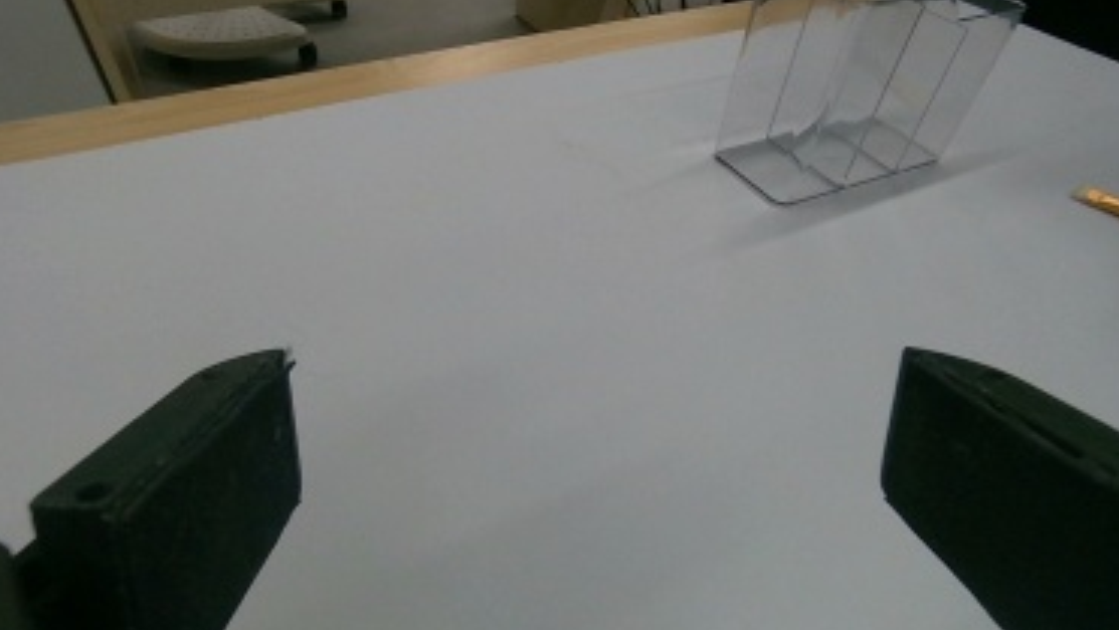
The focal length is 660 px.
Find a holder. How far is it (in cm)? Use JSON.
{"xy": [864, 88], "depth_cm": 30.0}
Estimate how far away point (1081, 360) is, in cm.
26.8
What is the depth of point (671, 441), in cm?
23.3
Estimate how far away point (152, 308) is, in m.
0.271
